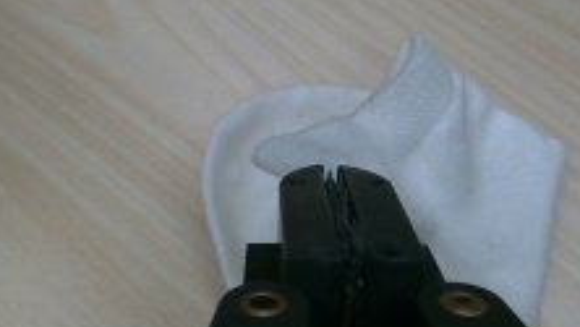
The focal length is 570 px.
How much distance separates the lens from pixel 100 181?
165mm

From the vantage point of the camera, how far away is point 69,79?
0.178 meters

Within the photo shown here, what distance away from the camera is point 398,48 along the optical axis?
188 mm

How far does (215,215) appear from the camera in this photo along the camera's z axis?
0.154 meters

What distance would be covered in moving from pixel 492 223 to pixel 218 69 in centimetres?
9.5

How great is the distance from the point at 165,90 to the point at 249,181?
4.3cm

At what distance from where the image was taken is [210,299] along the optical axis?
15.4cm

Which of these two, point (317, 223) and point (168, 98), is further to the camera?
point (168, 98)

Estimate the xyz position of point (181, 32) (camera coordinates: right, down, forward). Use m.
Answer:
(-0.036, -0.043, 0.186)

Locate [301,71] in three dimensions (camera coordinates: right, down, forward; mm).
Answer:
(4, -29, 183)

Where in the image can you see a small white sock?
[458,150]

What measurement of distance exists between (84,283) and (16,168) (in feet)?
0.136

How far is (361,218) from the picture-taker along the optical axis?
3.23 inches

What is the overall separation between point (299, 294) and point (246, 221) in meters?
0.088

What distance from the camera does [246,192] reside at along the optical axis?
0.158m

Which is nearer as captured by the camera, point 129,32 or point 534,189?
point 534,189

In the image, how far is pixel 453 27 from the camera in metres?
0.193

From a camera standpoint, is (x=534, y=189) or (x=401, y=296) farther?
(x=534, y=189)
